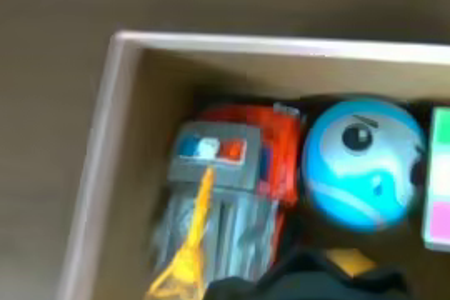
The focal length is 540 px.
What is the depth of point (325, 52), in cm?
20.4
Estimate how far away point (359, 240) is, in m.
0.281
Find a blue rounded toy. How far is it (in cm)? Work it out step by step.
Location: (364, 145)
Endpoints: (347, 225), (375, 99)
Span in the image = sqrt((375 - 347)**2 + (225 - 99)**2) = 129 px
Physical span ~ 5.6 cm
Distance from the camera = focal length * physical span / span in the image = 540 * 5.6 / 129 = 23.4 cm
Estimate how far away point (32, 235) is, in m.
0.331
